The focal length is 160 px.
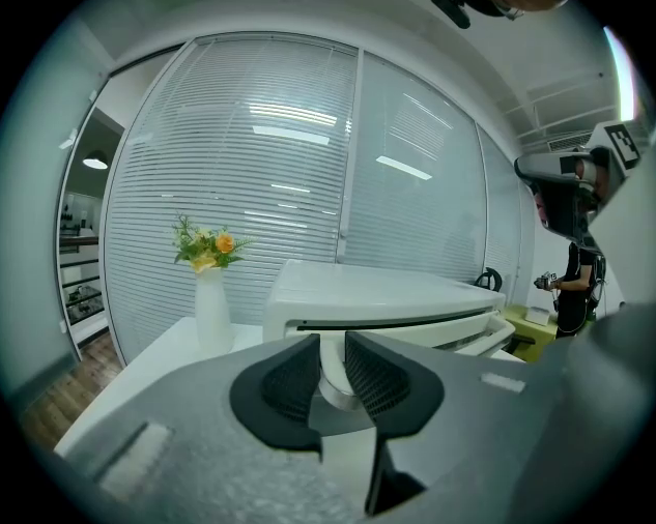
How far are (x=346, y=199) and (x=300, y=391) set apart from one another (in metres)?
0.574

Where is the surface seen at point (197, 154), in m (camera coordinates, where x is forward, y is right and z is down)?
(0.416, -0.496, -0.405)

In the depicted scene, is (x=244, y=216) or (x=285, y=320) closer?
(x=285, y=320)

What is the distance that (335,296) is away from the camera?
145mm

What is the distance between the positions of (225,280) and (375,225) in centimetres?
60.6

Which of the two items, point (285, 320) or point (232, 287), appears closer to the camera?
point (285, 320)

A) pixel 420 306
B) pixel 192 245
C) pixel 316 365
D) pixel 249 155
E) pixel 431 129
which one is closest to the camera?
pixel 316 365

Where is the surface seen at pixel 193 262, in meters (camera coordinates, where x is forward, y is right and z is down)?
(0.287, -0.301, 0.002)

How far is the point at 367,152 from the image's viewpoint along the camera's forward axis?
1.839 feet

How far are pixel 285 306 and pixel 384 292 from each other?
111 millimetres

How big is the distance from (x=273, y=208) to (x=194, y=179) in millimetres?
331

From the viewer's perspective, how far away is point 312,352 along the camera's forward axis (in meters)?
0.097

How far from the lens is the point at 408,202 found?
62.9cm

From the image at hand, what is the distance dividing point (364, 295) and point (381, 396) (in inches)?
3.78

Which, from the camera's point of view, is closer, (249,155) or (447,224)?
(249,155)

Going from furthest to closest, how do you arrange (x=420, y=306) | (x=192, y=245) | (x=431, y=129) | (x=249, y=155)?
(x=431, y=129) → (x=249, y=155) → (x=192, y=245) → (x=420, y=306)

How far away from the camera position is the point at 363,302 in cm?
13.6

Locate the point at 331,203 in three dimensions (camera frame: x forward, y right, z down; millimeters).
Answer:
(558, 12, -218)

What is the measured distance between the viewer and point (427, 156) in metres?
0.635

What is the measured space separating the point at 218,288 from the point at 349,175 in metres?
0.568

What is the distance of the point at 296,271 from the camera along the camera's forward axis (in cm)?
22.2

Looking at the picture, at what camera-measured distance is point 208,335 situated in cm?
32.4

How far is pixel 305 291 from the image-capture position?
148 mm
